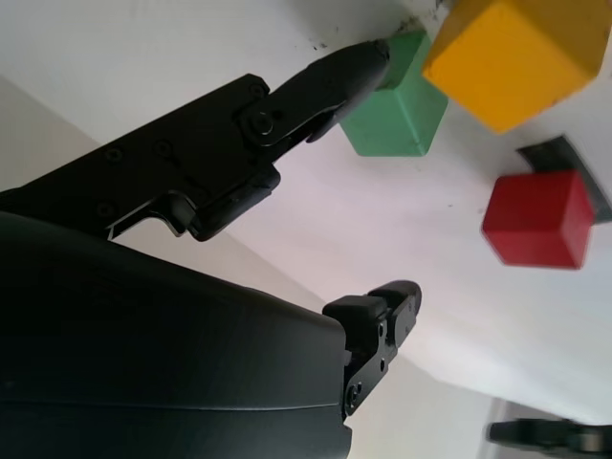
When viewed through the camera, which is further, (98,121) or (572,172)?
(98,121)

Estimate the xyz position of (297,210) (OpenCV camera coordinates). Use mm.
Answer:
(-20, -25, 472)

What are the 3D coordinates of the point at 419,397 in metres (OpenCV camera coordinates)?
(0.253, 0.401, 0.899)

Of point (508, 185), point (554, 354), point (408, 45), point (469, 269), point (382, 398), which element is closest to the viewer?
point (408, 45)

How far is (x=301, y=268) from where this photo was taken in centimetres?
67.0

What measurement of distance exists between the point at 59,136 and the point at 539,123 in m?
0.665

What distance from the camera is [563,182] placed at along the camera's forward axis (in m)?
0.226

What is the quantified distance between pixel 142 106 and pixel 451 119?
1.133ft

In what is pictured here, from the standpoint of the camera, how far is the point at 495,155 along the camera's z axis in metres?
0.248

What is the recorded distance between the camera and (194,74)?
33.0cm

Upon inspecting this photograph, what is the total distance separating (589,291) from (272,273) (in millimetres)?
532

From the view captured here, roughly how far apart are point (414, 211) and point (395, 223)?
0.120 ft

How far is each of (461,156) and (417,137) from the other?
0.079 meters

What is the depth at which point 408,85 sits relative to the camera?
0.612 ft

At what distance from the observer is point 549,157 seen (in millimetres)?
228

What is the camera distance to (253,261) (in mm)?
735

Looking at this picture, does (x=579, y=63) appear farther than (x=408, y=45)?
No

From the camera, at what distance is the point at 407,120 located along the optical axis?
0.193 metres

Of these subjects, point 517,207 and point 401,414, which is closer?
point 517,207

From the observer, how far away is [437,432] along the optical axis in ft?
2.972

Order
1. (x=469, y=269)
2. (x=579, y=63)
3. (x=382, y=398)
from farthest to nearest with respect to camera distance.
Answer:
(x=382, y=398) > (x=469, y=269) > (x=579, y=63)

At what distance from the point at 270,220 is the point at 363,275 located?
0.159 m

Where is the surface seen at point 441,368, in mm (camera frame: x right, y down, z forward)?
(285, 309, 838)
